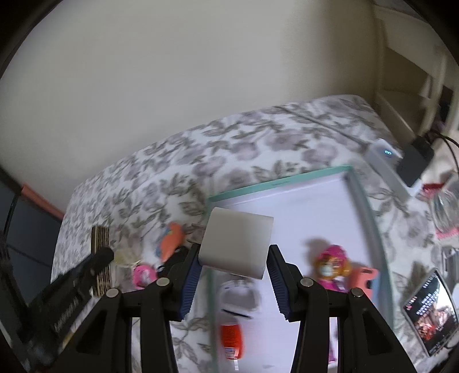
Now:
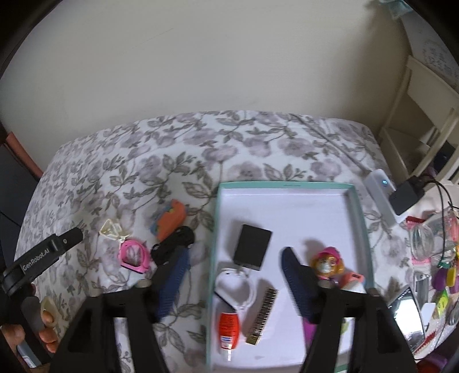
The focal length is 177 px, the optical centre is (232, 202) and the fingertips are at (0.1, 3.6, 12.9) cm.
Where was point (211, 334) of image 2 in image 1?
[216, 346]
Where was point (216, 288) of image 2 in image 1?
[218, 302]
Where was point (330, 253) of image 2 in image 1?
[331, 254]
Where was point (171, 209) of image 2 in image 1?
[170, 232]
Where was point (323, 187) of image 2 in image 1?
[317, 176]
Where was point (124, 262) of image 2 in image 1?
[139, 285]
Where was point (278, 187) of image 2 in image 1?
[269, 188]
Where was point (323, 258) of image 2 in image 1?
[325, 260]
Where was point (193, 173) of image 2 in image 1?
[188, 192]
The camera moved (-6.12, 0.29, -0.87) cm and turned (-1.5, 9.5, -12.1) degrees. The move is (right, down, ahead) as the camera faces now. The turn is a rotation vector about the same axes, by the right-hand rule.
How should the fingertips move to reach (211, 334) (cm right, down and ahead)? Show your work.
In image 1: (216, 346)
Lens distortion: too large to triangulate
Estimated depth ≈ 17.8 cm
Right of the camera ≈ -2.7 cm
Down from the camera ≈ 16.8 cm
From the fingertips = (right, down, depth) − fingertips = (-2.7, 16.8, 17.8) − (0.1, 3.6, 12.9) = (-2.8, 13.2, 4.9) cm
Would closing now pinch that exact spot? no
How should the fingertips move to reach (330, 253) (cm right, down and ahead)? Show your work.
In image 1: (331, 254)
Lens distortion: too large to triangulate
Estimated depth ≈ 19.8 cm
Right of the camera ≈ 12.7 cm
Down from the camera ≈ 6.7 cm
From the fingertips = (right, down, depth) − fingertips = (12.7, 6.7, 19.8) − (0.1, 3.6, 12.9) = (12.6, 3.1, 6.9) cm
Would closing now pinch that exact spot? no
